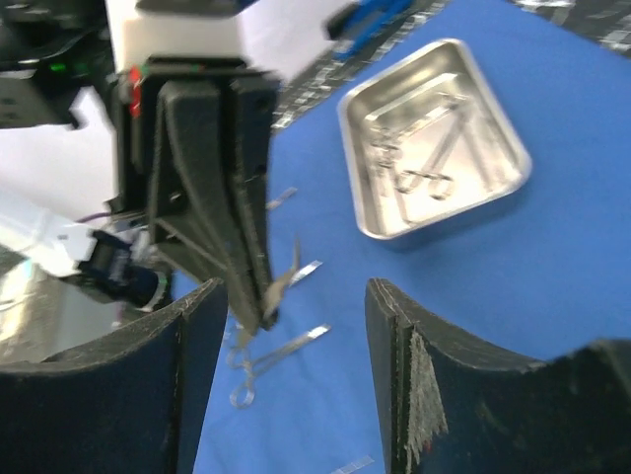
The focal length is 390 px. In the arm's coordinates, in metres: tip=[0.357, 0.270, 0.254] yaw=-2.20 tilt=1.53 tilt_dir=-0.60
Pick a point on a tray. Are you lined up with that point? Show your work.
Tray: at (473, 99)
Going straight down, the gripper lands at: (456, 404)
Offset right in the picture ~ 0.098 m
Offset up in the picture ~ 0.311 m
Picture right, in the arm's axes = (cos(yaw), sin(yaw)) = (cos(-2.20), sin(-2.20)) = (-0.589, -0.808)
Picture up, in the arm's axes = (-sin(yaw), cos(yaw)) = (0.808, -0.589)
Move = offset right * picture right + offset up * picture up = 0.098 * (-0.589, -0.808) + 0.311 * (0.808, -0.589) = (0.194, -0.262) m
Goal = tip + move = (0.357, 0.270) + (0.194, -0.262) = (0.551, 0.008) m
Distance to move = sqrt(0.194**2 + (-0.262)**2) = 0.326 m
Lined up (within 0.02 m)? 0.326 >= 0.02, so no
